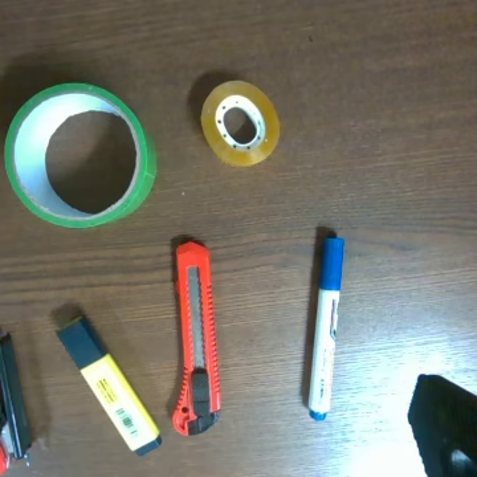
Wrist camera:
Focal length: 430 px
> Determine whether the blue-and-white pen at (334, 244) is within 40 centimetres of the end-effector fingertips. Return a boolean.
True
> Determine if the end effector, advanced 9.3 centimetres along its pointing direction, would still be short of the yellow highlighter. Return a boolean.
True
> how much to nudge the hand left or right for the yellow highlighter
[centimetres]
6.5 centimetres to the left
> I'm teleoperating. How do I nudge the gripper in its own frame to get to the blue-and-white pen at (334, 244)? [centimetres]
9.0 centimetres to the right; 6.3 centimetres down; 20.9 centimetres forward
